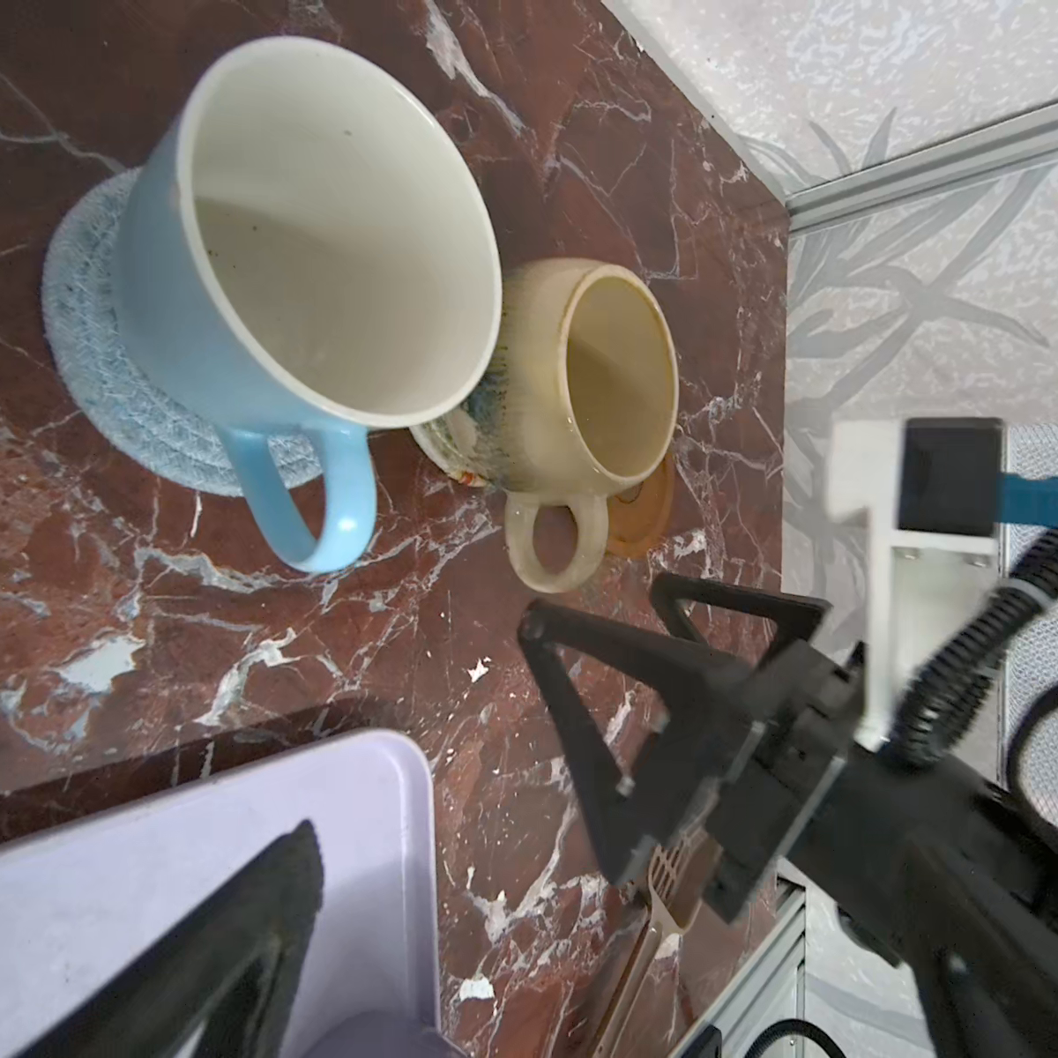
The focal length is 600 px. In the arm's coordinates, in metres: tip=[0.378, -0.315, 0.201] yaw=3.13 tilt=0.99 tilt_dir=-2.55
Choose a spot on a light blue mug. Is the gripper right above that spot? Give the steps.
Light blue mug: at (358, 292)
Going straight down, the gripper lands at: (177, 692)
Error right in the image ≈ 0.035 m
Error up in the image ≈ 0.131 m
Image right, in the arm's axes = (cos(yaw), sin(yaw)) = (cos(3.13), sin(3.13)) = (-1.000, 0.012)
Image up, in the arm's axes = (-sin(yaw), cos(yaw)) = (-0.012, -1.000)
Move = error right × image right + error up × image up = 0.035 × (-1.000, 0.012) + 0.131 × (-0.012, -1.000) = (-0.037, -0.131) m
Target = tip + move = (0.378, -0.315) + (-0.037, -0.131) = (0.341, -0.446) m
Distance to move = √((-0.037)² + (-0.131)²) = 0.136 m
Lined up (within 0.02 m)? 0.136 ≥ 0.02, so no
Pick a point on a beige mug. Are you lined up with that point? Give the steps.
Beige mug: at (564, 420)
Going straight down, the gripper lands at: (177, 692)
Error right in the image ≈ 0.096 m
Error up in the image ≈ 0.093 m
Image right, in the arm's axes = (cos(yaw), sin(yaw)) = (cos(3.13), sin(3.13)) = (-1.000, 0.012)
Image up, in the arm's axes = (-sin(yaw), cos(yaw)) = (-0.012, -1.000)
Move = error right × image right + error up × image up = 0.096 × (-1.000, 0.012) + 0.093 × (-0.012, -1.000) = (-0.097, -0.092) m
Target = tip + move = (0.378, -0.315) + (-0.097, -0.092) = (0.281, -0.407) m
Distance to move = √((-0.097)² + (-0.092)²) = 0.134 m
Lined up (within 0.02 m)? 0.134 ≥ 0.02, so no
